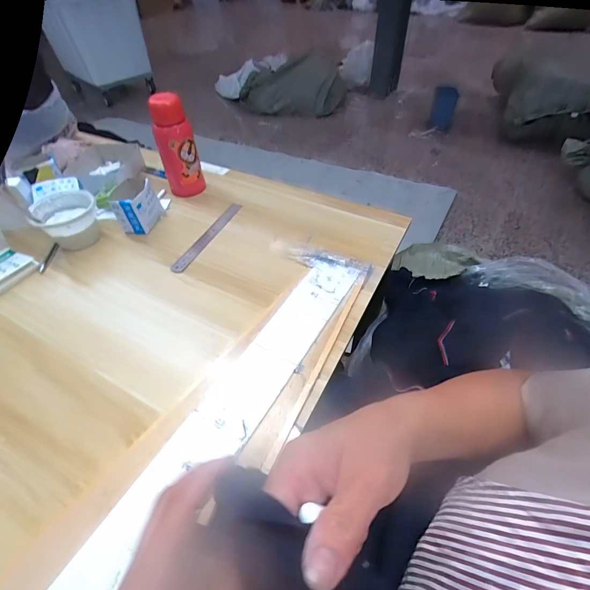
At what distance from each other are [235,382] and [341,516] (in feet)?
1.009

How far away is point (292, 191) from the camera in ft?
2.573

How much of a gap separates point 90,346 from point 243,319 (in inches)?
8.89

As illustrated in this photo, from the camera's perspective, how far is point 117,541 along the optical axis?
0.334 m

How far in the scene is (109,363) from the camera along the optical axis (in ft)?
1.571

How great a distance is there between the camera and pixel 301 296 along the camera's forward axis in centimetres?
54.7

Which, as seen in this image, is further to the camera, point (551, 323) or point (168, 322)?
point (551, 323)

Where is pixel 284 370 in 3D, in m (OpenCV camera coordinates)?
(-0.014, 0.104, 0.459)

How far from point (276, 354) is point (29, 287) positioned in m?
0.462

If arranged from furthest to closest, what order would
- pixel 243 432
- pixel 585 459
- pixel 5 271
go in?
pixel 5 271 > pixel 243 432 > pixel 585 459

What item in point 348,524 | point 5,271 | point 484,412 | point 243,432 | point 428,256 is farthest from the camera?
point 428,256

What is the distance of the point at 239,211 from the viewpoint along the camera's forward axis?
2.384ft

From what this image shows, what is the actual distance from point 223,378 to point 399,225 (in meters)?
0.464

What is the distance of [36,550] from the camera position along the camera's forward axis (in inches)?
12.99

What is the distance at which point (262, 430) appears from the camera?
407 mm

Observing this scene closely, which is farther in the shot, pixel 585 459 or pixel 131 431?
pixel 131 431

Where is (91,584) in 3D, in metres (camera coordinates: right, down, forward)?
(-0.187, 0.267, 0.310)

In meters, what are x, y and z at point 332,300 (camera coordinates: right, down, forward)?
(0.061, 0.009, 0.544)

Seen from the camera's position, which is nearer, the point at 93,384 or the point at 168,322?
the point at 93,384

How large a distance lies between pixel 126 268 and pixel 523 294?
833mm

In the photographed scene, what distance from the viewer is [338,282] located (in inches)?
22.56

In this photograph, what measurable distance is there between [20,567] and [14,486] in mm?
84

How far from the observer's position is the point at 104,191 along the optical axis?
0.735 m
